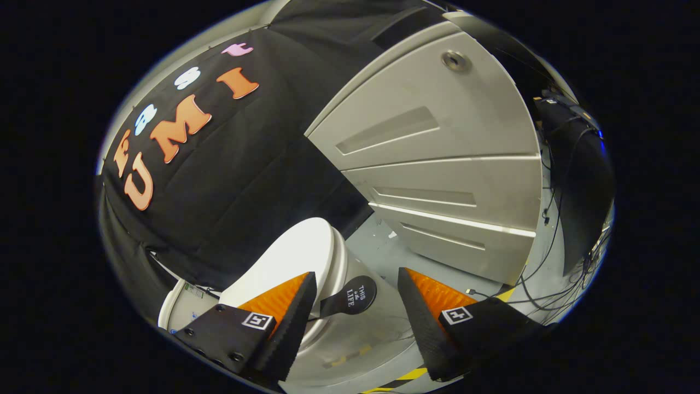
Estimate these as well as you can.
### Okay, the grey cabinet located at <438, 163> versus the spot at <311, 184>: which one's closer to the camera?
The grey cabinet located at <438, 163>

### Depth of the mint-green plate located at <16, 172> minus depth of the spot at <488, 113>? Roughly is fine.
Not visible

